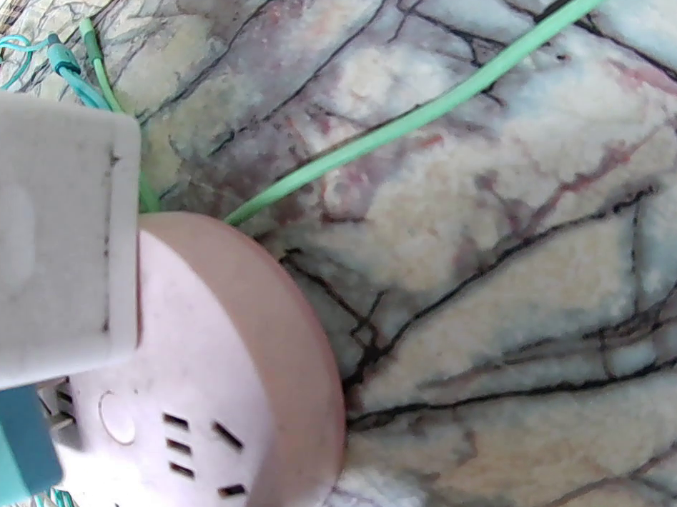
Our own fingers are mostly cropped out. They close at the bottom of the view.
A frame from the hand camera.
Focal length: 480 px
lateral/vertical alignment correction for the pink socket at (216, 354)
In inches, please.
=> Left by 0.9 in, up by 1.2 in.
